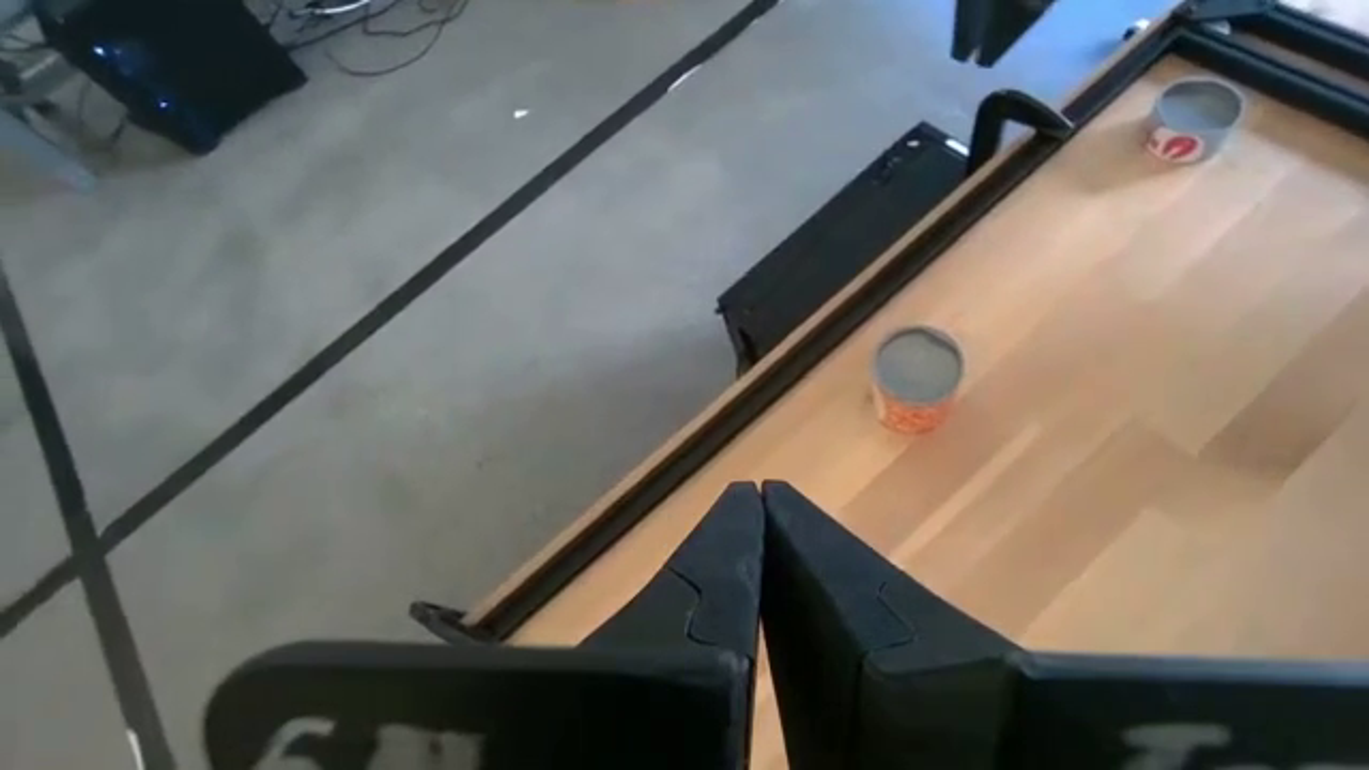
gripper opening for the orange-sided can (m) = 0.06
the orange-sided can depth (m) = 0.50
